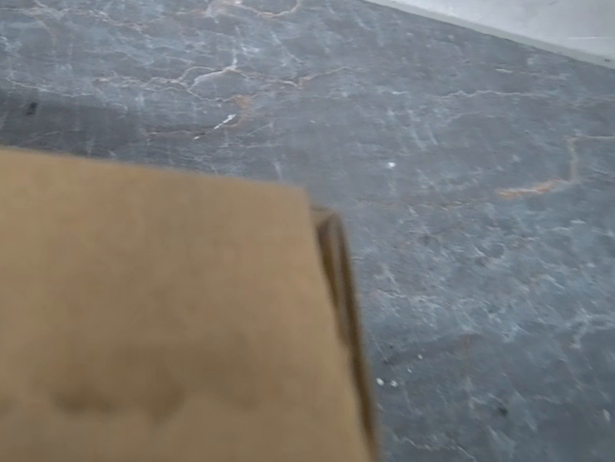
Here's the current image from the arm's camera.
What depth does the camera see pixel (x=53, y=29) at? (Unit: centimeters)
23.4 centimeters
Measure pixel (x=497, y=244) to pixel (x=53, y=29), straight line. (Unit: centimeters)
31.1 centimeters
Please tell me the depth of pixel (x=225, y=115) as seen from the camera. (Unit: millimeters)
254 millimeters
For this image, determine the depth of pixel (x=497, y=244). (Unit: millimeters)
291 millimeters
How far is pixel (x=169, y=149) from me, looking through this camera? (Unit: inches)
9.0 inches
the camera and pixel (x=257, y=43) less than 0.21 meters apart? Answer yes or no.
no
